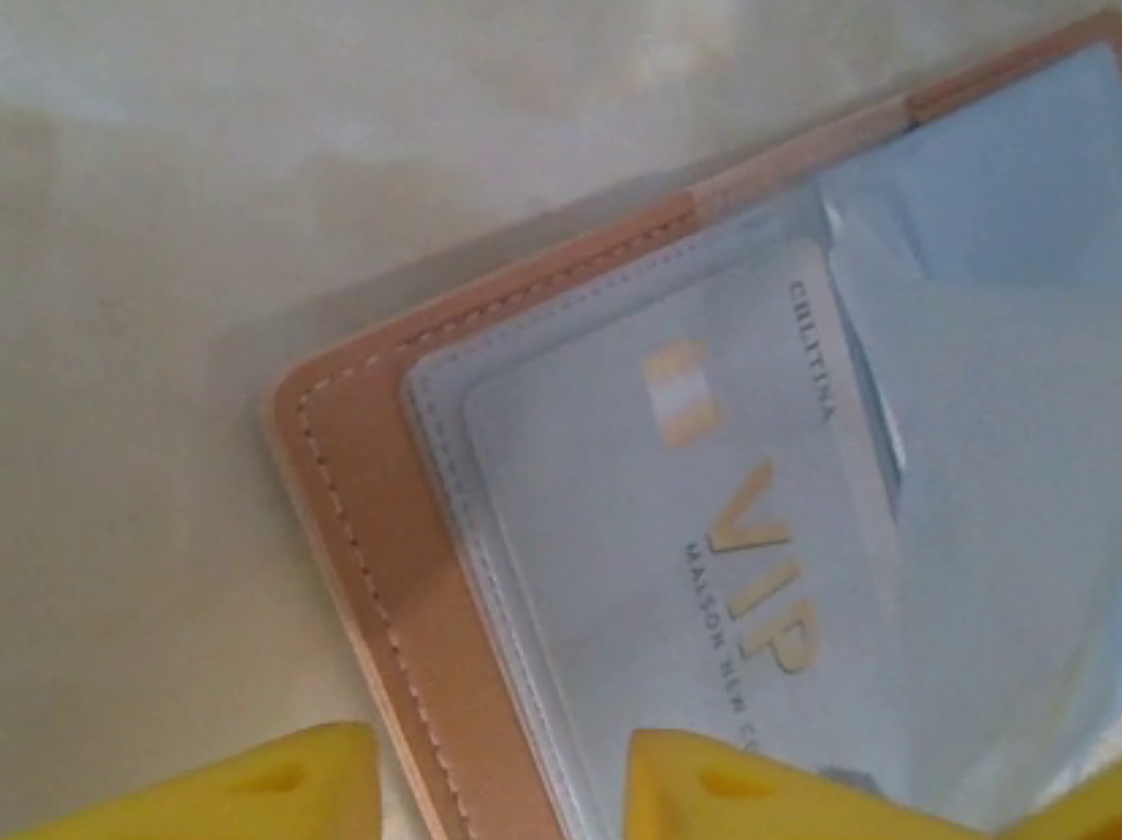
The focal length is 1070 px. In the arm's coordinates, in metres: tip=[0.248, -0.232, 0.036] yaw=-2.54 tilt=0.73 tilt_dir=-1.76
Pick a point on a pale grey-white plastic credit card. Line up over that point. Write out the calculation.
Pale grey-white plastic credit card: pixel (703, 518)
Where the gripper would land: (404, 729)
Error right in the picture ≈ 0.037 m
Error up in the picture ≈ 0.021 m
Picture right, in the arm's axes = (cos(yaw), sin(yaw)) = (cos(-2.54), sin(-2.54)) = (-0.824, -0.566)
Picture up, in the arm's axes = (-sin(yaw), cos(yaw)) = (0.566, -0.824)
Move = error right × picture right + error up × picture up = 0.037 × (-0.824, -0.566) + 0.021 × (0.566, -0.824) = (-0.019, -0.038) m
Goal = tip + move = (0.248, -0.232) + (-0.019, -0.038) = (0.229, -0.270) m
Distance to move = √((-0.019)² + (-0.038)²) = 0.042 m
Lined up to begin with (within 0.02 m)? 0.042 ≥ 0.02, so no
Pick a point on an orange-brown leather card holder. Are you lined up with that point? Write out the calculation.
Orange-brown leather card holder: pixel (405, 627)
Where the gripper would land: (404, 729)
Error right in the picture ≈ 0.000 m
Error up in the picture ≈ 0.011 m
Picture right, in the arm's axes = (cos(yaw), sin(yaw)) = (cos(-2.54), sin(-2.54)) = (-0.824, -0.566)
Picture up, in the arm's axes = (-sin(yaw), cos(yaw)) = (0.566, -0.824)
Move = error right × picture right + error up × picture up = 0.000 × (-0.824, -0.566) + 0.011 × (0.566, -0.824) = (0.006, -0.009) m
Goal = tip + move = (0.248, -0.232) + (0.006, -0.009) = (0.254, -0.241) m
Distance to move = √(0.006² + (-0.009)²) = 0.011 m
Lined up (within 0.02 m)? 0.011 < 0.02, so yes
